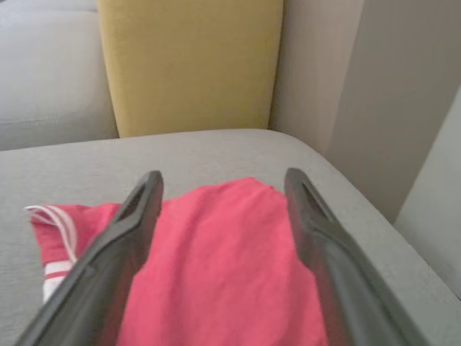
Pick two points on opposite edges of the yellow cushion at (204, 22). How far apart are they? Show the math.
Actual span ≈ 30.1 cm
Opposite edges: (100, 22), (281, 22)
Span in pixels = 281 - 100 = 181 px
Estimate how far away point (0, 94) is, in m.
0.576
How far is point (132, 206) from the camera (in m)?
0.093
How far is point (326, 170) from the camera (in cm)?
41.3
